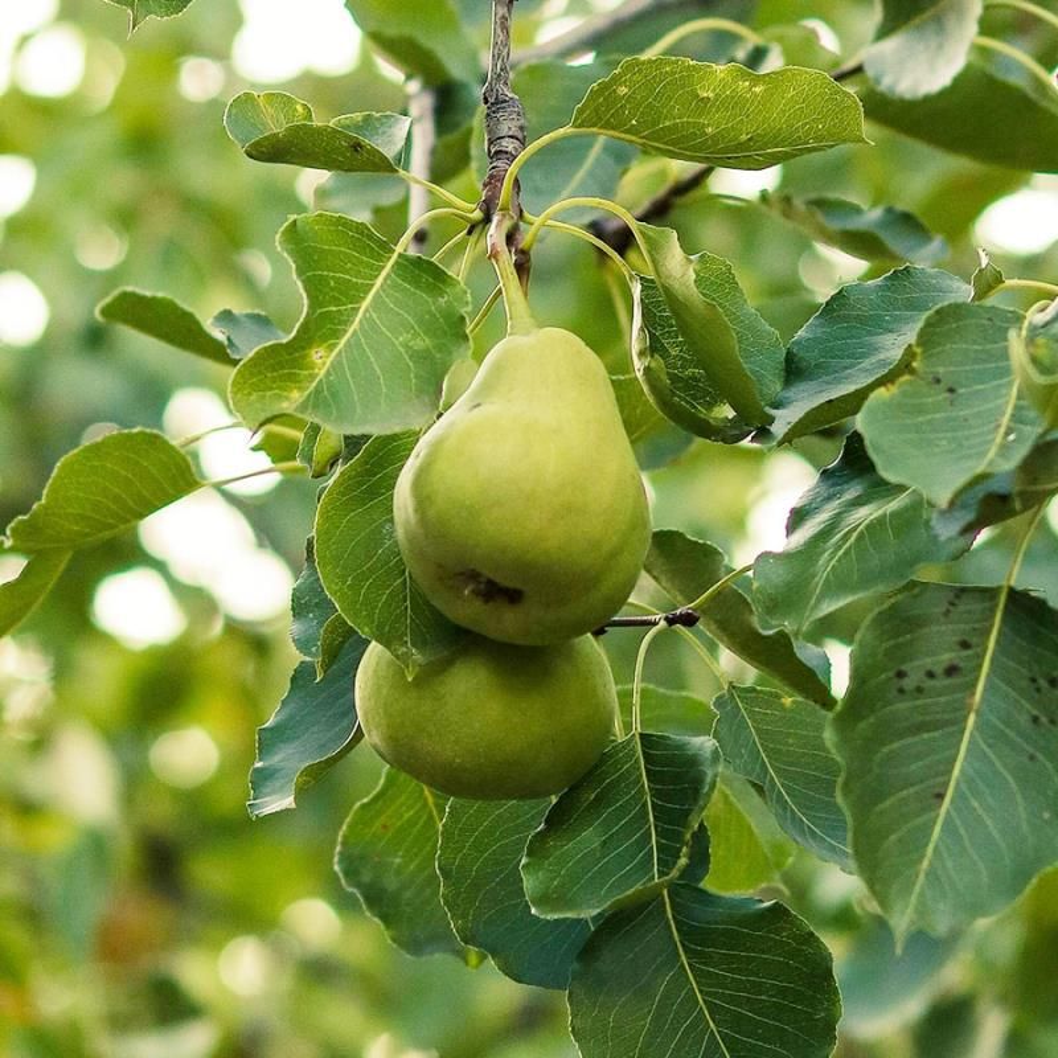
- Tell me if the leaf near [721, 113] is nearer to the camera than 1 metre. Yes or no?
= yes
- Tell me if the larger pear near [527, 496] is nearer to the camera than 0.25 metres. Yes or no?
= no
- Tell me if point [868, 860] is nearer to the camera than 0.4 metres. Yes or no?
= no
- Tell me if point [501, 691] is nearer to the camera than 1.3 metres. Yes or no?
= yes
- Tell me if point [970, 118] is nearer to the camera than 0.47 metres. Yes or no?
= no
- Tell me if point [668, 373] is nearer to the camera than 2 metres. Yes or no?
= yes
